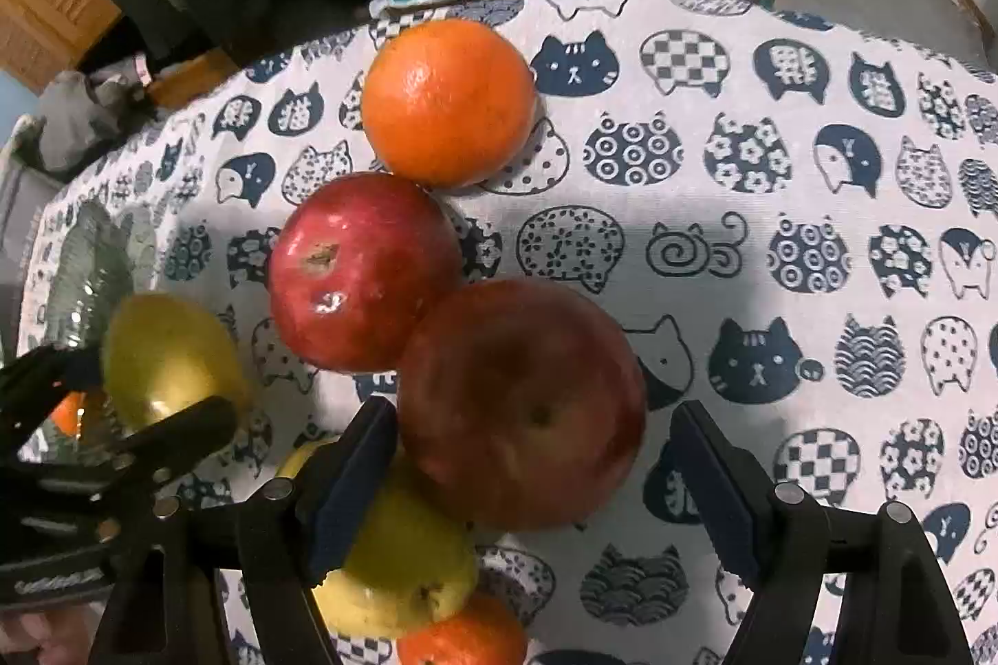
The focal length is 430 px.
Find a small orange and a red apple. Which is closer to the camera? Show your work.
Small orange: at (448, 94), depth ≈ 12.6 cm
Red apple: at (521, 389), depth ≈ 9.7 cm
Comparison: 9.7 < 12.6
Answer: red apple
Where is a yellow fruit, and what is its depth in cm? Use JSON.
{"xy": [170, 355], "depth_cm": 10.8}
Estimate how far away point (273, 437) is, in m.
0.161
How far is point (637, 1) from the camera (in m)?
0.163
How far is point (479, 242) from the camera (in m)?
0.173
